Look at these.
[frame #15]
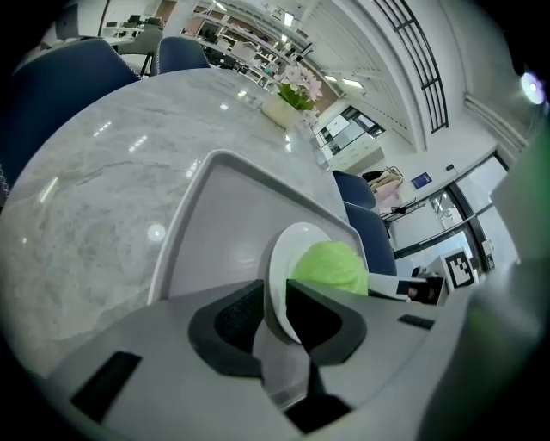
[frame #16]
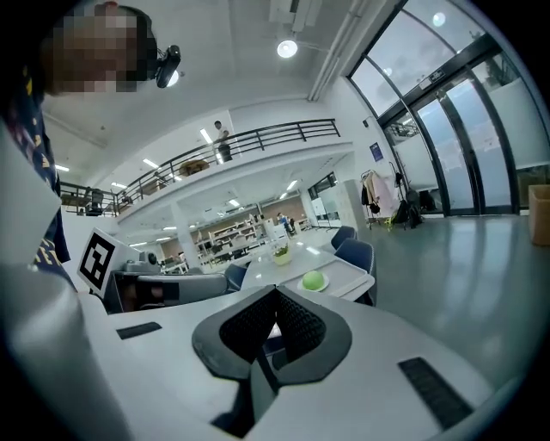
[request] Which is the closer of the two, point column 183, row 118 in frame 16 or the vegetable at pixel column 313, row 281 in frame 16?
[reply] The vegetable at pixel column 313, row 281 in frame 16
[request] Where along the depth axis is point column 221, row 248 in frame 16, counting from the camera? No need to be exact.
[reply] Approx. 136 inches
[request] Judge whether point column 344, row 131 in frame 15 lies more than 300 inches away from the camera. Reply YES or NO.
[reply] NO
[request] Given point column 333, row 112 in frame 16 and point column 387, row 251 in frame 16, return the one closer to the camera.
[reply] Point column 387, row 251 in frame 16
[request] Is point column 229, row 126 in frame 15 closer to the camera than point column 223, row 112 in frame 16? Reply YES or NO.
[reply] YES
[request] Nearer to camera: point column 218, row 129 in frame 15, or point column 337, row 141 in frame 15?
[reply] Point column 218, row 129 in frame 15
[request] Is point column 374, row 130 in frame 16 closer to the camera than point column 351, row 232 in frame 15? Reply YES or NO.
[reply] NO
